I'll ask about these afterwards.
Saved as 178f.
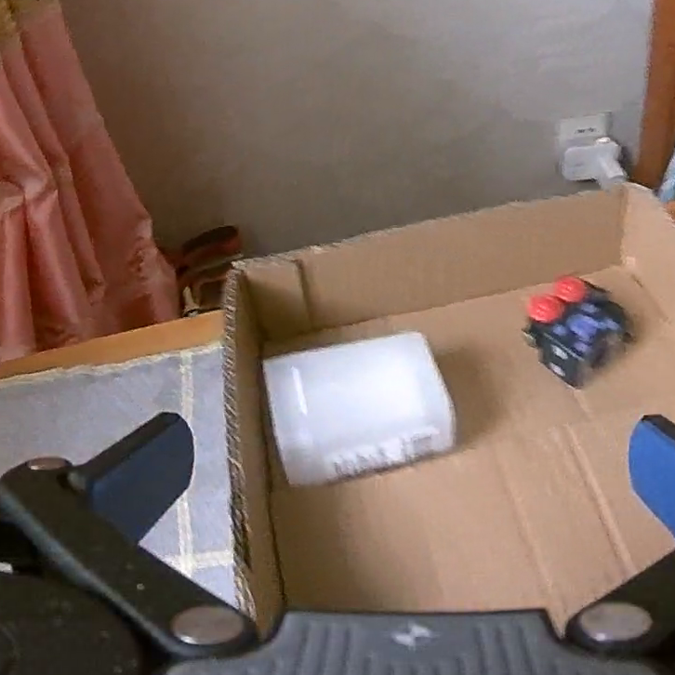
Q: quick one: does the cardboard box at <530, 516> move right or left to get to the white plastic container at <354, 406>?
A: Left
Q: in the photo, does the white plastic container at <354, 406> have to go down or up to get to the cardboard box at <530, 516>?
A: Down
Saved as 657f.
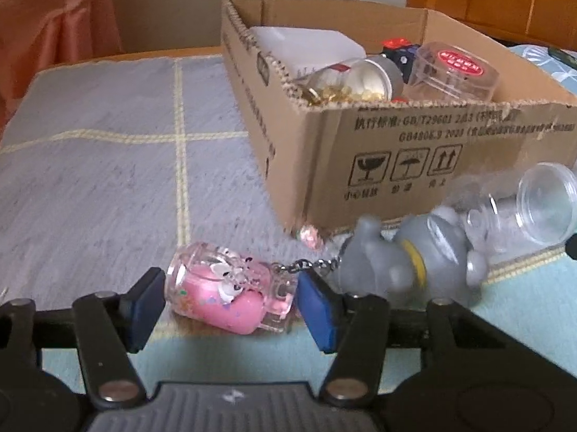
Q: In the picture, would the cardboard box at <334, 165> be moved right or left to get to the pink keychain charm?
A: Left
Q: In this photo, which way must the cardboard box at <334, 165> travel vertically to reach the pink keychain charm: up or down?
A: Down
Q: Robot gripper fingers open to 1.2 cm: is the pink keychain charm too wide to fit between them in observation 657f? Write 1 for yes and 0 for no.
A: 1
